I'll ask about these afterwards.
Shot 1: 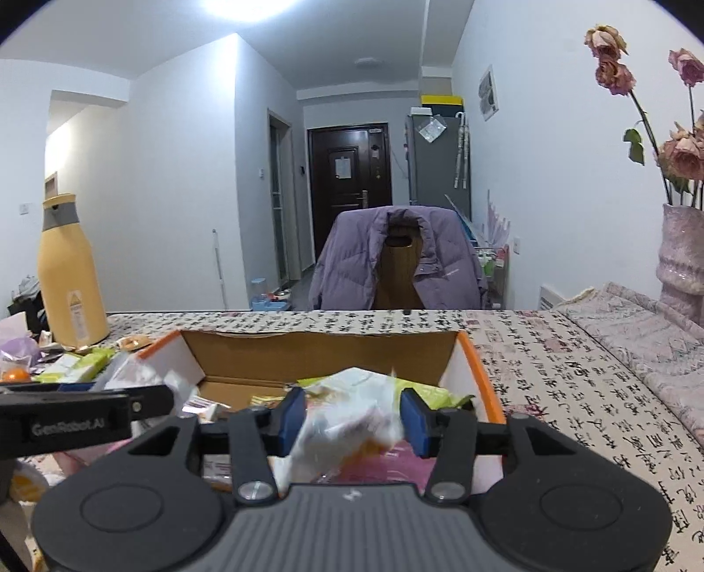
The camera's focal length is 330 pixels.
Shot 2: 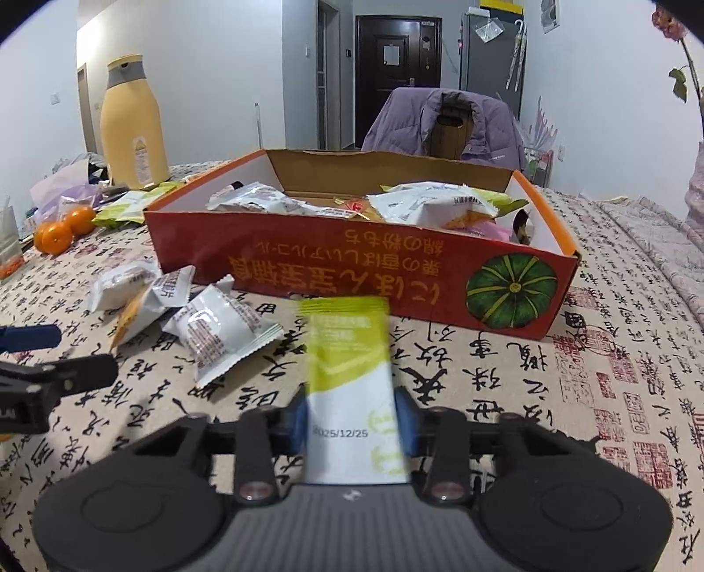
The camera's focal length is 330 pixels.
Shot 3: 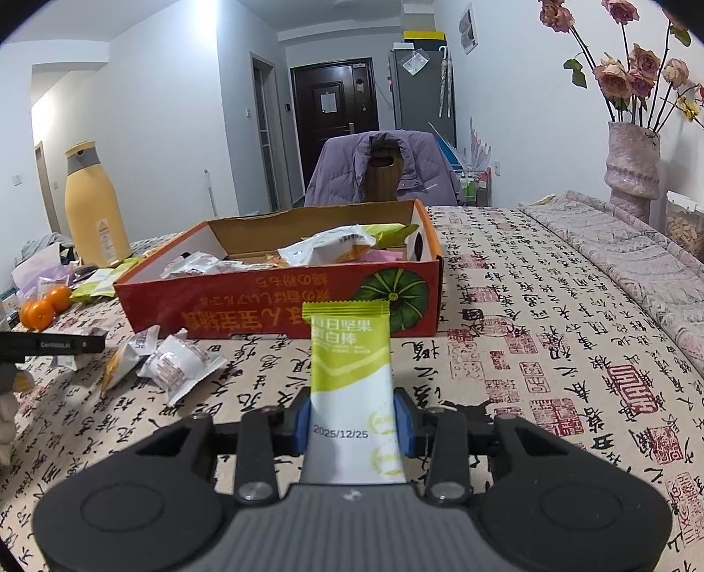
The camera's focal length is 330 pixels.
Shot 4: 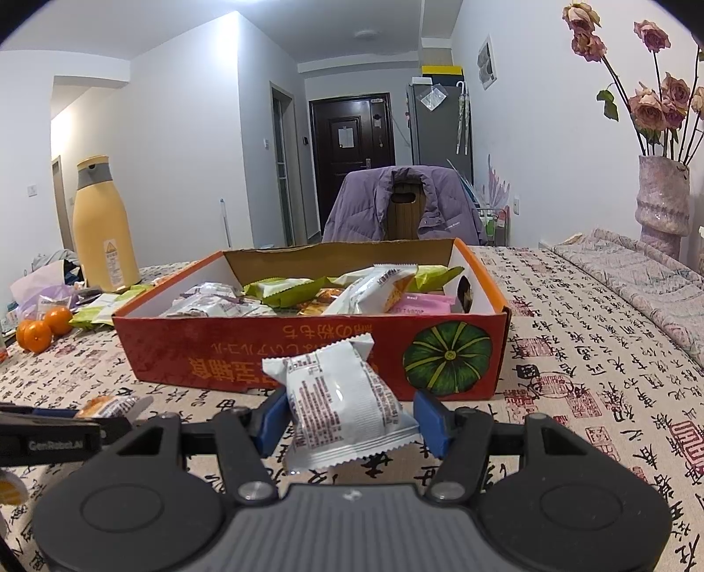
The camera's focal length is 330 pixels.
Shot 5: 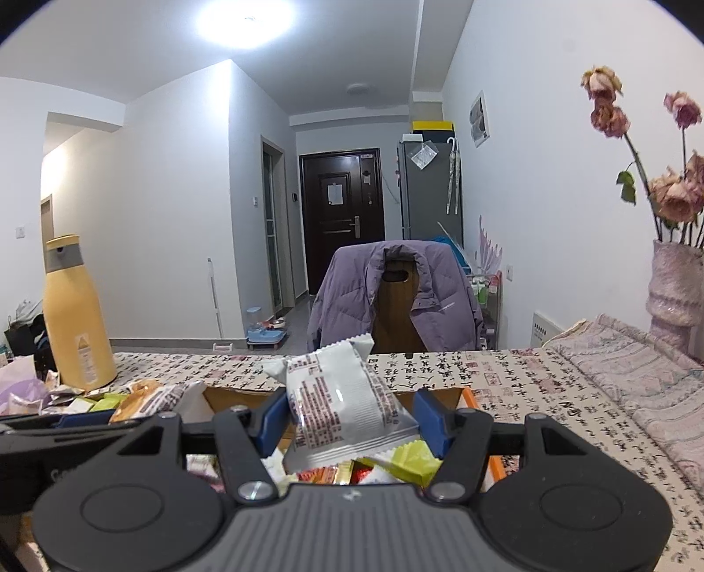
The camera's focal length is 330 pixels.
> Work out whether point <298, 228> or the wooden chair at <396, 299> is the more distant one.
Point <298, 228>.
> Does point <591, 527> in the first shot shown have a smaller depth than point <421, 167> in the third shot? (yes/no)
Yes.
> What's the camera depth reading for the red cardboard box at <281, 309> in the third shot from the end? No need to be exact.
About 0.3 m.
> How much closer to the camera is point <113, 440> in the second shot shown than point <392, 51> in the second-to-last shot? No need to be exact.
3.2 m.
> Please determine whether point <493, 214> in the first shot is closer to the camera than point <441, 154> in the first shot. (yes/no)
Yes.
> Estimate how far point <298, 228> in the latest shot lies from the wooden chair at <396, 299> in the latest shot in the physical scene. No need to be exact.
About 3.7 m.
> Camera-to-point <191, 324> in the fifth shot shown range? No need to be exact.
About 2.8 m.
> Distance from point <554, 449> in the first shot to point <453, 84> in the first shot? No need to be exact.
About 3.8 m.
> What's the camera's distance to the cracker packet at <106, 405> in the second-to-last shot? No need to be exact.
About 0.2 m.
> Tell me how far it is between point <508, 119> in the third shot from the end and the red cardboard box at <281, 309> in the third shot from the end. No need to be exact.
About 1.7 m.
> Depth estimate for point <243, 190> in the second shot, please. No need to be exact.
About 0.3 m.
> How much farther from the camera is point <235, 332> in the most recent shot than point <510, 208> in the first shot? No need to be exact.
1.1 m.
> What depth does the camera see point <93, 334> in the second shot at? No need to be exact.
About 0.2 m.
